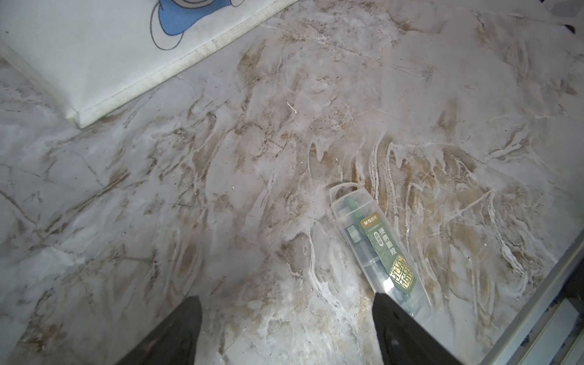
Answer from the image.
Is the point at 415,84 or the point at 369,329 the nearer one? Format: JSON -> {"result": "point at 369,329"}
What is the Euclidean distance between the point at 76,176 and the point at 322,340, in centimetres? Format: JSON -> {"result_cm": 26.6}
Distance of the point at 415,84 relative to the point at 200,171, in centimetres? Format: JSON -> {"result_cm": 28.6}
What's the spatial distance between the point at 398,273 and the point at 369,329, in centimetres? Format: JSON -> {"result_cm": 5.5}
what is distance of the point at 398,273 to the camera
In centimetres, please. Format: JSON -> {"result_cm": 18.6}
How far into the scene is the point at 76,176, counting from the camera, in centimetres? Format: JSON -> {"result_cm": 19.1}
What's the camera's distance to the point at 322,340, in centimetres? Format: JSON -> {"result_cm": 18.2}
